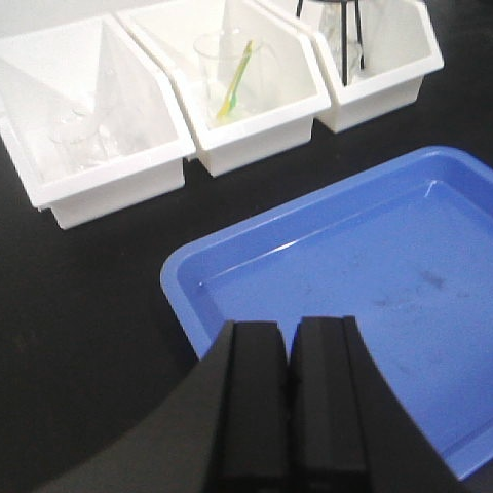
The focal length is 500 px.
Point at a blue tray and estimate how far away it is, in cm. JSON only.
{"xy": [490, 307], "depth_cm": 41.6}
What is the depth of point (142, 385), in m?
0.379
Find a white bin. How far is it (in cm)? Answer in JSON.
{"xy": [64, 76], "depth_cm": 60.6}
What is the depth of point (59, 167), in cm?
55.1
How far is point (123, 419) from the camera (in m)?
0.360
